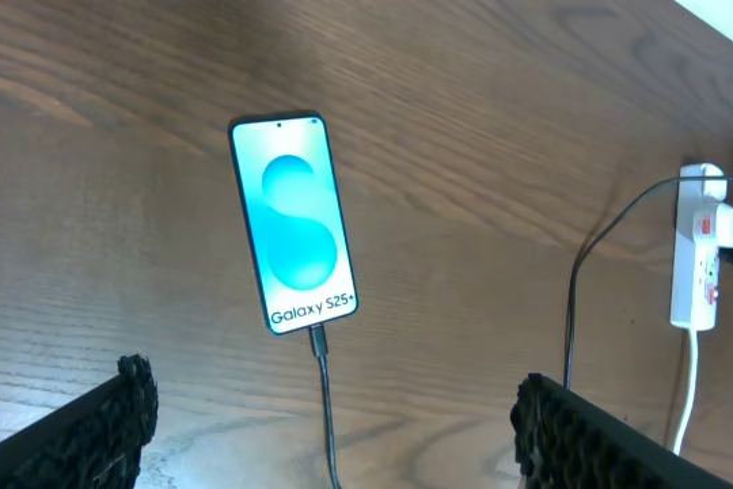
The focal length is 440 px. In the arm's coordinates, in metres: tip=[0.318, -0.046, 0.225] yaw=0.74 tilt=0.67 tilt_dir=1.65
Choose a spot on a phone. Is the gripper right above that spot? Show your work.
Phone: pixel (280, 141)
Spot straight below the gripper: (186, 309)
Error right in the picture: about 0.061 m
Error up in the picture: about 0.122 m
Picture right, in the arm's axes = (cos(yaw), sin(yaw)) = (cos(0.74), sin(0.74)) = (0.738, 0.674)
Picture up, in the arm's axes = (-sin(yaw), cos(yaw)) = (-0.674, 0.738)
Move = error right * picture right + error up * picture up = 0.061 * (0.738, 0.674) + 0.122 * (-0.674, 0.738) = (-0.037, 0.131) m
Target = tip + move = (0.318, -0.046) + (-0.037, 0.131) = (0.281, 0.085) m
Length of the move = sqrt((-0.037)^2 + 0.131^2) = 0.136 m
Lined up (within 0.02 m)? 0.136 >= 0.02, so no
